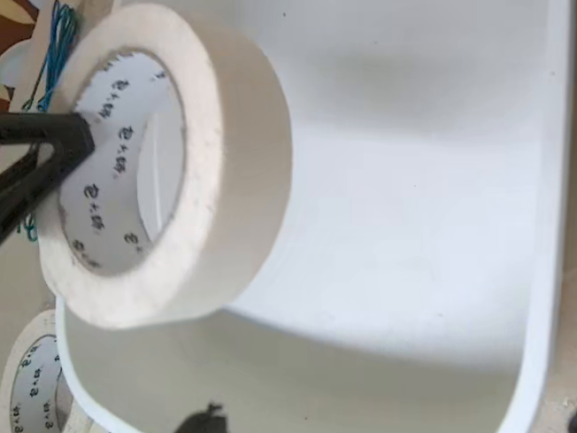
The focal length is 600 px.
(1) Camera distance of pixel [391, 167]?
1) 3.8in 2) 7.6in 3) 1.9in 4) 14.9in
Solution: 4
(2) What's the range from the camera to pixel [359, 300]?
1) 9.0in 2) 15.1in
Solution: 2
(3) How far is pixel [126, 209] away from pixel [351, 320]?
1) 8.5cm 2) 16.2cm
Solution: 2
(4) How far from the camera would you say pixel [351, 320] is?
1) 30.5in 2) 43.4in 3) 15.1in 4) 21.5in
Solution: 3
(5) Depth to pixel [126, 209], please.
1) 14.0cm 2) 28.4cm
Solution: 2
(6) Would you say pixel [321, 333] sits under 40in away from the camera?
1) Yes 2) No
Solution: 1
